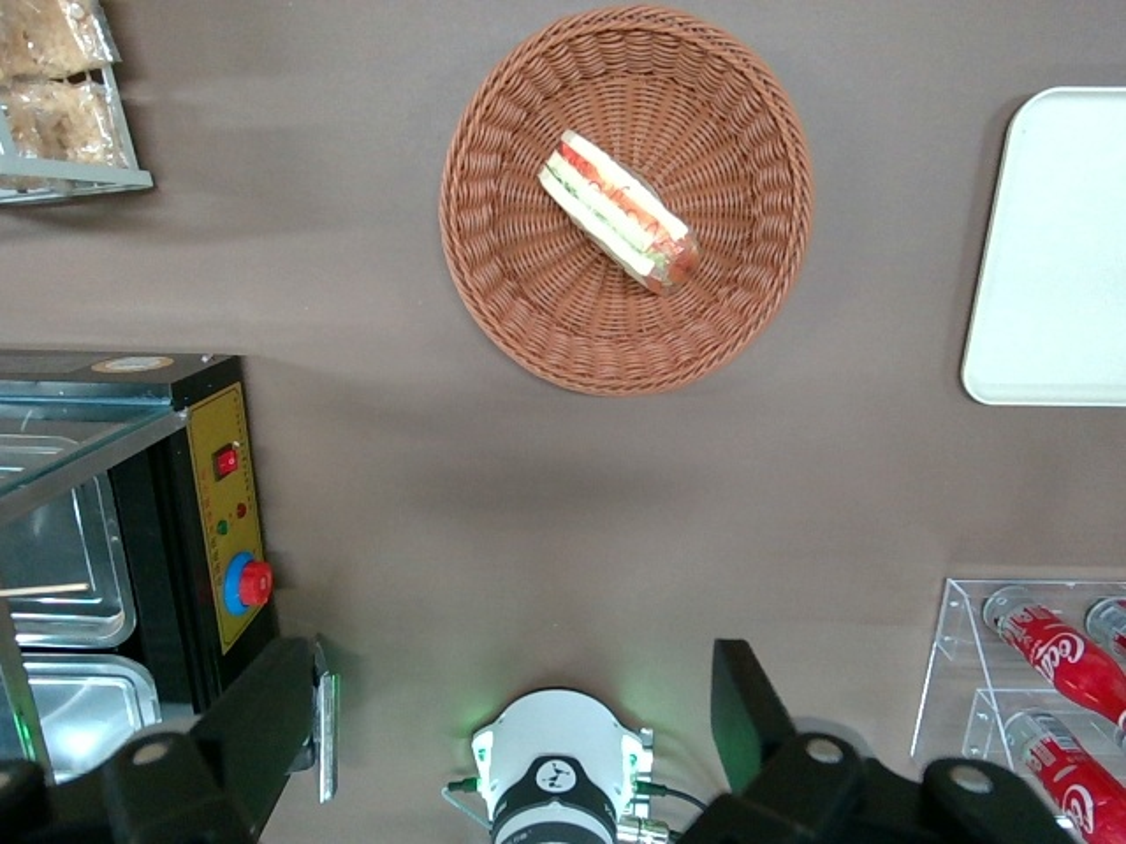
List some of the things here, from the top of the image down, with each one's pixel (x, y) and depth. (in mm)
1. brown wicker basket: [671, 95]; 547 mm
2. bagged bread: [55, 120]; 532 mm
3. wrapped sandwich: [611, 204]; 499 mm
4. white tray: [1049, 317]; 608 mm
5. silver metal tray: [71, 538]; 570 mm
6. black toaster oven: [136, 582]; 571 mm
7. red soda bottle: [1081, 670]; 581 mm
8. clear acrylic bin: [977, 681]; 726 mm
9. silver metal tray: [88, 705]; 623 mm
10. red soda bottle: [1082, 788]; 566 mm

